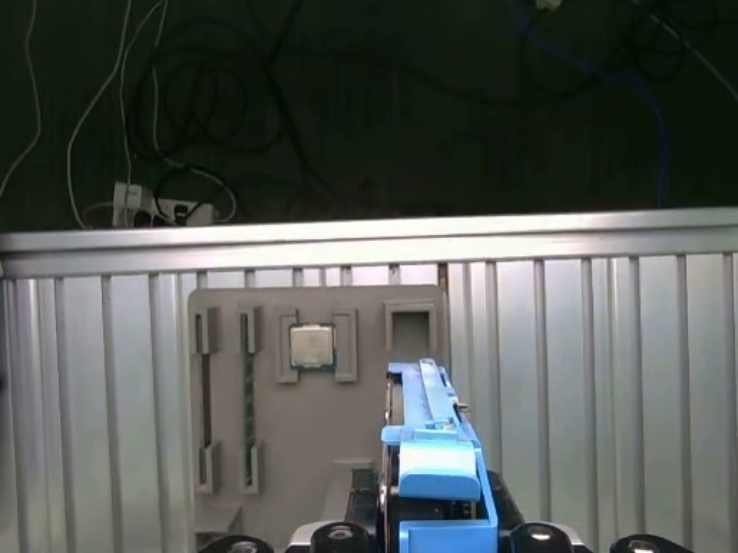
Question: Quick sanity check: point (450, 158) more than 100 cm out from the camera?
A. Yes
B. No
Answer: A

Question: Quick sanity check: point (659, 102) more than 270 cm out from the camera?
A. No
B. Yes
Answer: A

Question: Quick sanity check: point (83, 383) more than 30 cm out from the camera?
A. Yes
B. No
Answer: A

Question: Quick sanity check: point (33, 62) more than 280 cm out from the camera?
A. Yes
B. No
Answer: B

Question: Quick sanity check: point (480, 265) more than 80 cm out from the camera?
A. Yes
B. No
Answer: B

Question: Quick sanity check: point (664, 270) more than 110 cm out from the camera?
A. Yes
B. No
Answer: B

